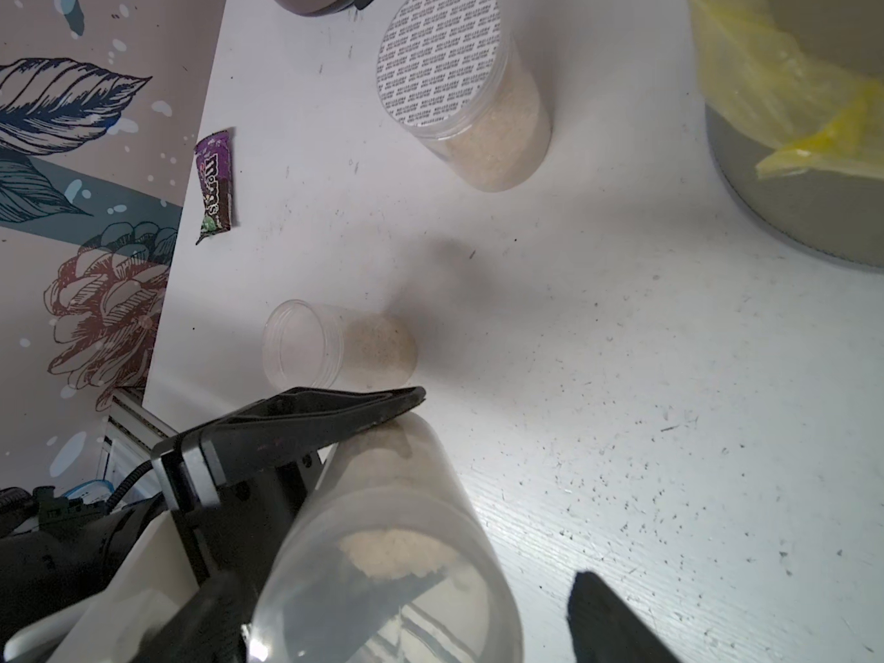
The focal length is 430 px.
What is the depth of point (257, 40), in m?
0.526
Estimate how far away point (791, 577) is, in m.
0.256
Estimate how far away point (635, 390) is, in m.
0.302
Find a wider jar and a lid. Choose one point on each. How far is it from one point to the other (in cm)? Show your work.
Wider jar: pixel (457, 85), depth ≈ 24.9 cm
Lid: pixel (444, 34), depth ≈ 25.3 cm
Gap across the image ≈ 3.1 cm
Depth gap = 25.3 - 24.9 = 0.4 cm
Total distance = sqrt(gap across the image^2 + depth gap^2) = sqrt(3.1^2 + 0.4^2) = 3.1 cm
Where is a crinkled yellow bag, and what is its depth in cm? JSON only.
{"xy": [830, 120], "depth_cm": 12.5}
